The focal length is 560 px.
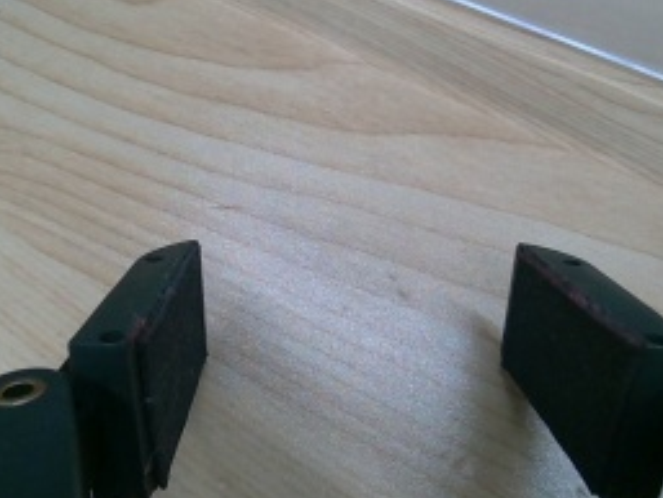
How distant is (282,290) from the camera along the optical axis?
11.2 centimetres

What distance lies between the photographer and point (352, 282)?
114 millimetres

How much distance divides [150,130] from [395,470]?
94mm

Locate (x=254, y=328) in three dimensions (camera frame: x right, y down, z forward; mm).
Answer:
(-15, 16, 108)

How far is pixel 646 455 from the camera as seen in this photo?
6.7 centimetres

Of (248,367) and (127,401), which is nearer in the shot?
(127,401)

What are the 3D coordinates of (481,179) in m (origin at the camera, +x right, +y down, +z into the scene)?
(0.034, -0.016, 0.129)

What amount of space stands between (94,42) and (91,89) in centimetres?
1.8

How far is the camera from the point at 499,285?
11.5 centimetres

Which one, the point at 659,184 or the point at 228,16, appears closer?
the point at 659,184

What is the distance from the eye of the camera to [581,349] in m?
0.073

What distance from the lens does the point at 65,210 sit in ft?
0.395

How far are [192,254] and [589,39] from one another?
0.417 feet

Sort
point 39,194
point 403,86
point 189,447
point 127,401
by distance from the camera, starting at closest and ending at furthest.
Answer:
1. point 127,401
2. point 189,447
3. point 39,194
4. point 403,86

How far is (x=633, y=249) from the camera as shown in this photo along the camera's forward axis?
0.396ft

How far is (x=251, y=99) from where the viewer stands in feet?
0.456

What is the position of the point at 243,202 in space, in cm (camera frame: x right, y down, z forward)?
(-2.0, -1.0, 12.3)

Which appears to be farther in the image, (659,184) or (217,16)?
(217,16)

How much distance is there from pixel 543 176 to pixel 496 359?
4.7 cm

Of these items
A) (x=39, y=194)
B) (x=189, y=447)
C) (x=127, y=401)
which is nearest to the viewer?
(x=127, y=401)

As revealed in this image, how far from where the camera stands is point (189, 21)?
15.3 centimetres

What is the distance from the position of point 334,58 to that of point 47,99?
2.89 inches

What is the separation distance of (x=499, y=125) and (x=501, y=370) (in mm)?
62
